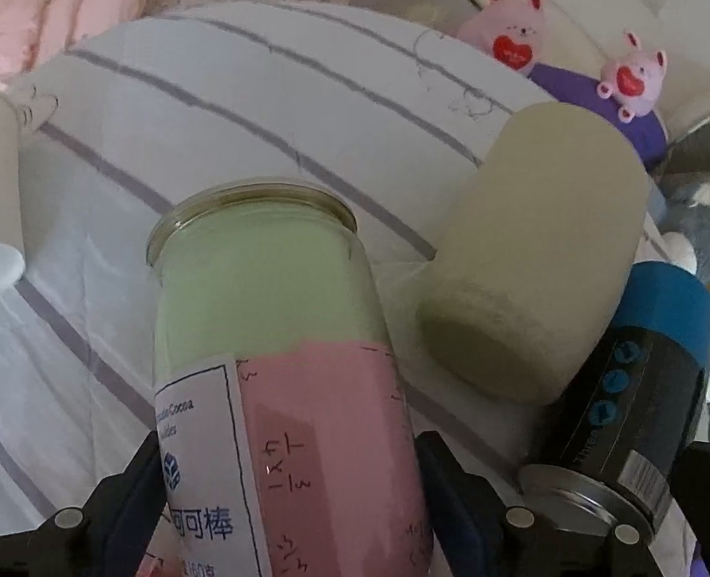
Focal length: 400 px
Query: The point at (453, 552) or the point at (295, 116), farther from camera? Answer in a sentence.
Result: Between the point at (453, 552) and the point at (295, 116), the greater distance from the camera belongs to the point at (295, 116).
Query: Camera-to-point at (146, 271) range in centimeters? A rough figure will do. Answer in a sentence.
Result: From the lens, the point at (146, 271) is about 15 cm away.
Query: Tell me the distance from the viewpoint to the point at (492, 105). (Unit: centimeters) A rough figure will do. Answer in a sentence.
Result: From the lens, the point at (492, 105) is about 23 cm away.
